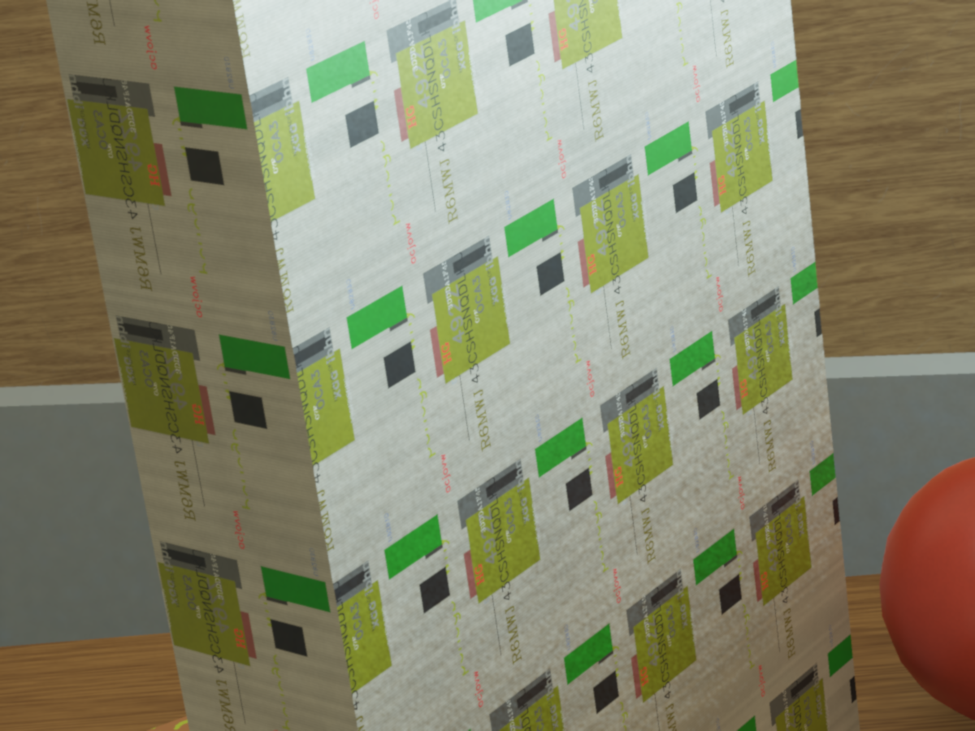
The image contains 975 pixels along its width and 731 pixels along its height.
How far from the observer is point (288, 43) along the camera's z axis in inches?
23.09

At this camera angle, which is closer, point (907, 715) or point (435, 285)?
point (435, 285)

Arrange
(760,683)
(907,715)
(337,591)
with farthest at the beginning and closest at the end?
(907,715)
(760,683)
(337,591)

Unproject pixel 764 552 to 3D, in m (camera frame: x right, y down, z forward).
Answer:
(0.071, 0.048, 0.756)

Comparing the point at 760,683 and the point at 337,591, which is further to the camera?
the point at 760,683

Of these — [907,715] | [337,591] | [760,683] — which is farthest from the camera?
[907,715]

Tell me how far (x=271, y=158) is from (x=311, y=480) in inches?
2.77

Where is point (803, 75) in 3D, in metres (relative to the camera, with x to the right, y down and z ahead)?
(0.330, -0.303, 3.078)

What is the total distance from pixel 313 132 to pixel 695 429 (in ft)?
0.54

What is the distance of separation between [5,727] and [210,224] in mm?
326

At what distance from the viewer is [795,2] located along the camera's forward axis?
10.000 feet

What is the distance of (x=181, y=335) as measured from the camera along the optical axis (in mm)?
621

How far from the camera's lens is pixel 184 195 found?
0.60 m

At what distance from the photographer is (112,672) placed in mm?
907

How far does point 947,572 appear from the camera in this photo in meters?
0.78

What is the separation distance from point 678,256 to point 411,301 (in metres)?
0.10

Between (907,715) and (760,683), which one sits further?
(907,715)

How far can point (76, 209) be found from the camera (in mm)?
3188

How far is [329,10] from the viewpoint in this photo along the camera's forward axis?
1.952ft

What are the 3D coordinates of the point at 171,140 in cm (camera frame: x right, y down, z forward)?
(-6.4, -4.6, 59.9)

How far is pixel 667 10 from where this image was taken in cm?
68.8

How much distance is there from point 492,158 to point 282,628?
4.41 inches

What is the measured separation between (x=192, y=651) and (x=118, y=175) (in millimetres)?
114
